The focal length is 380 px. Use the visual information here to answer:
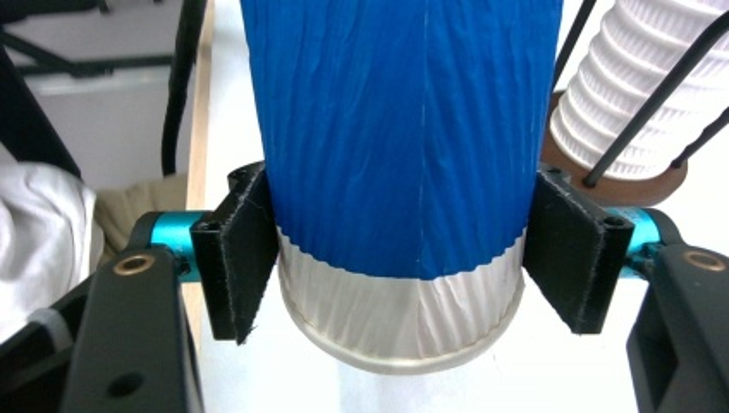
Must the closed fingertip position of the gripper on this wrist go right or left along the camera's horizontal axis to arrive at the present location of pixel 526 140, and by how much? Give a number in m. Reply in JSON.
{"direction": "right", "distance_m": 0.023}

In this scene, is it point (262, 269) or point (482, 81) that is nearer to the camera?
point (482, 81)

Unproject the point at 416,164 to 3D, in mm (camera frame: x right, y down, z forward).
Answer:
(9, -7, 64)

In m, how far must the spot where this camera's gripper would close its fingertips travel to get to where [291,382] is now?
0.108

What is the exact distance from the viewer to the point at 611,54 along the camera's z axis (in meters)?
0.195

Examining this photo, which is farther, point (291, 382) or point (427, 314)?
point (291, 382)

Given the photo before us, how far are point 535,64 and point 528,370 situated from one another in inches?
6.37

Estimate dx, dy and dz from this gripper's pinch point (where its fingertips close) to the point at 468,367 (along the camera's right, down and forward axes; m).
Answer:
(0.041, 0.071, 0.067)

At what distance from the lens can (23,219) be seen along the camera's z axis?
0.896ft

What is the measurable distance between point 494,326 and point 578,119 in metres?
0.191

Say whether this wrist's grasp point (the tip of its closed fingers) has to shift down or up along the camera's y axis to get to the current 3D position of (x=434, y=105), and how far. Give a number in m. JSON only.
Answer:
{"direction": "up", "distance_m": 0.022}

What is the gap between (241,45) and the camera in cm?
33.6

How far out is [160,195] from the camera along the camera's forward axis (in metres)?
0.347

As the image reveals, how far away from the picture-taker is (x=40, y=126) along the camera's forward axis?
0.389 metres

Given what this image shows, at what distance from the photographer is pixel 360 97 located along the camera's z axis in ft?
0.199

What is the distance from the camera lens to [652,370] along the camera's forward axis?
0.217 ft

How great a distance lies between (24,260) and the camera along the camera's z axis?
9.62 inches

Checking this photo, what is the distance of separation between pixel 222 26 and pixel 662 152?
0.366 metres

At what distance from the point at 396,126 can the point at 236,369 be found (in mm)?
163

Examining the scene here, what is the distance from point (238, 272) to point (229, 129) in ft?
0.725

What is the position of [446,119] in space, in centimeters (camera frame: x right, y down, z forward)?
(1.3, -1.4, 6.1)

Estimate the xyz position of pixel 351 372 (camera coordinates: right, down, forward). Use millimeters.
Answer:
(-6, 80, 178)

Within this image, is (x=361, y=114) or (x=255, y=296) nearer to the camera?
(x=361, y=114)

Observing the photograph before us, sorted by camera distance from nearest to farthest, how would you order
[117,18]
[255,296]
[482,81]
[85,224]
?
[482,81] → [255,296] → [85,224] → [117,18]

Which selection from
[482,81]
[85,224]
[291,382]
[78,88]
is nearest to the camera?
[482,81]

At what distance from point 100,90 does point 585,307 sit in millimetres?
1547

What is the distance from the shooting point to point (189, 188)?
243 millimetres
